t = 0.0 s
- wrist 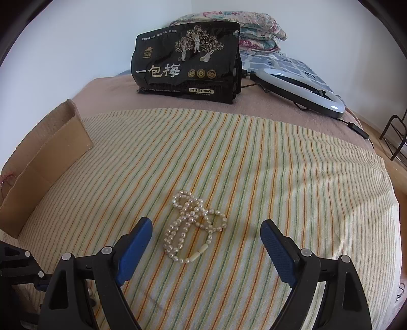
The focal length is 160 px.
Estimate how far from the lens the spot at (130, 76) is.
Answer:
16.2 in, roughly.
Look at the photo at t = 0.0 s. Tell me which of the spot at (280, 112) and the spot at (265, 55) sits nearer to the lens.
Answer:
It looks like the spot at (280, 112) is nearer.
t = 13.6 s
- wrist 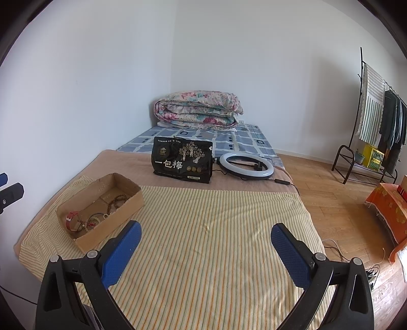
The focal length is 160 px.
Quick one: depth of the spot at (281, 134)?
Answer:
Somewhere near 65.1 in.
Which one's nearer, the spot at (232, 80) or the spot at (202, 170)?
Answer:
It's the spot at (202, 170).
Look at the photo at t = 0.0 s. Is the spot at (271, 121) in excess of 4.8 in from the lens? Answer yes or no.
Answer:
yes
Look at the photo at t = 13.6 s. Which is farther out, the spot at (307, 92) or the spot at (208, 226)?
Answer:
I'd go with the spot at (307, 92).
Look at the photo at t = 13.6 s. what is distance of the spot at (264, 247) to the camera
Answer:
The depth is 13.7 in.
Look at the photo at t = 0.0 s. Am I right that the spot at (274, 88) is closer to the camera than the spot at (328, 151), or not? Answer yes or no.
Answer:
no
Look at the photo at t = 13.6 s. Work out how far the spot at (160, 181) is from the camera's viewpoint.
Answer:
Depth: 22.5 in.
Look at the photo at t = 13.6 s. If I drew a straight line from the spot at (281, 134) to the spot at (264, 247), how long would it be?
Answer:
roughly 65.1 in
